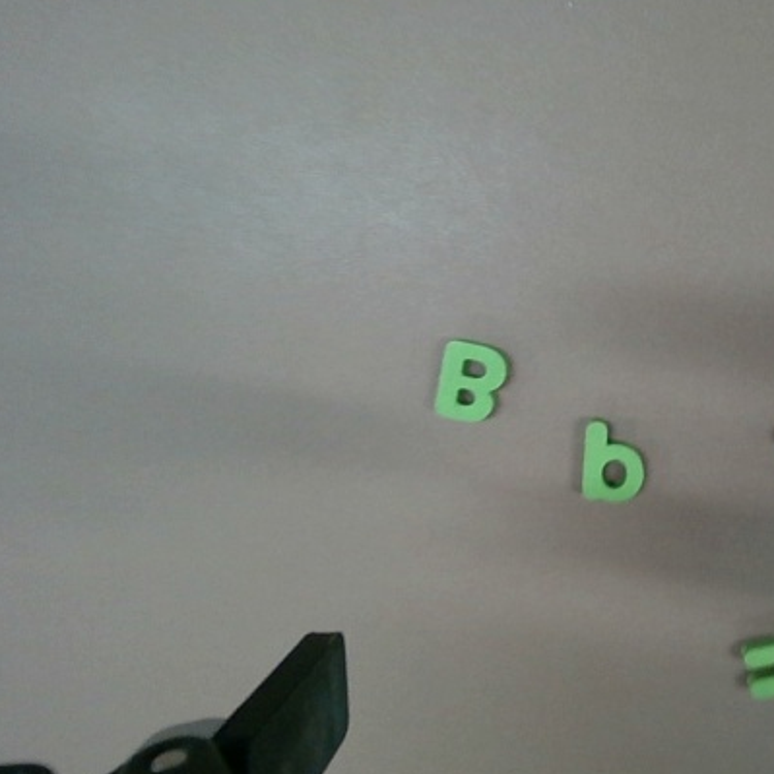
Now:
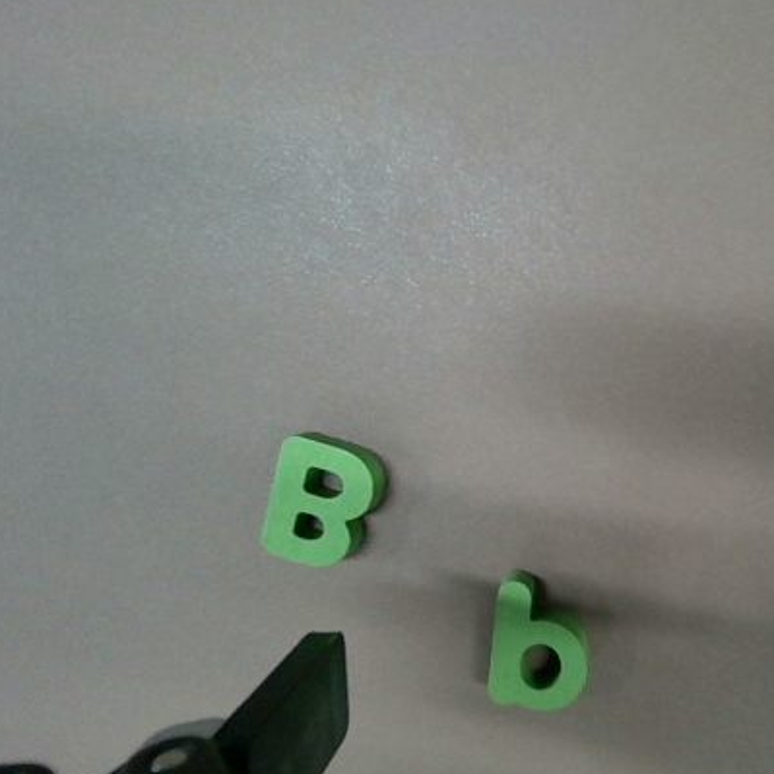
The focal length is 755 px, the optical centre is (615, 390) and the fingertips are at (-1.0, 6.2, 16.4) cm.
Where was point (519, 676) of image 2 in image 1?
[601, 480]
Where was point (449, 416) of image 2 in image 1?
[548, 325]
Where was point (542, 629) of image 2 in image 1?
[615, 450]
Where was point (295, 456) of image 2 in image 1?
[455, 353]
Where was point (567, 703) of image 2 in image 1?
[631, 496]
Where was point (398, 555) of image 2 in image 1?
[520, 413]
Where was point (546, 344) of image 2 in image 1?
[606, 287]
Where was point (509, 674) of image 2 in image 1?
[595, 479]
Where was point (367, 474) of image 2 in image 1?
[502, 362]
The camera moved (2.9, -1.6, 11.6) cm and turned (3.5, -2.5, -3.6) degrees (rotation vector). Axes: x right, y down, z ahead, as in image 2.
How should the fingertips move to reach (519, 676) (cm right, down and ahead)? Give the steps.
Match in image 1: (601, 480)
Lens distortion: small
Without the rotation = (601, 480) rotated by (-3.5, 2.5, 3.6) degrees = (627, 527)
Shift in y = 527 - 676 = -149 px
Pixels from centre = 527 - 390 = 137 px
Depth = (focal length × move down - pixels from centre × move ahead) / shift = (755 × (-1.6) - 137 × 11.6) / (-149) = (-1208 - 1589.2) / (-149) = -2797.2 / (-149) = 18.8 cm
Right of the camera = (x - centre x) × depth / focal length = (519 - 615) × 18.8 / 755 = -2.4 cm
Down from the camera = (y - centre y) × depth / focal length = (676 - 390) × 18.8 / 755 = 7.1 cm
Offset = (right, down, depth) - fingertips = (-2.4, 7.1, 18.8) - (-1.0, 6.2, 16.4) = (-1.4, 0.9, 2.4) cm
If I closed now, would that point be between the fingertips? no
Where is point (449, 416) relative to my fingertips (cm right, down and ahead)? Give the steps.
Match in image 1: (548, 325)
Lens distortion: small
Without the rotation = (548, 325) rotated by (-3.5, 2.5, 3.6) degrees = (584, 368)
Shift in x = 584 - 449 = 135 px
Pixels from centre = 584 - 615 = -31 px
Depth = (focal length × move right - pixels from centre × move ahead) / shift = (755 × 2.9 - (-31) × 11.6) / 135 = (2189.5 - (-359.6)) / 135 = 2549.1 / 135 = 18.9 cm
Right of the camera = (x - centre x) × depth / focal length = (449 - 615) × 18.9 / 755 = -4.2 cm
Down from the camera = (y - centre y) × depth / focal length = (416 - 390) × 18.9 / 755 = 0.7 cm
Offset = (right, down, depth) - fingertips = (-4.2, 0.7, 18.9) - (-1.0, 6.2, 16.4) = (-3.2, -5.5, 2.5) cm
If I closed now, would that point be between the fingertips? no
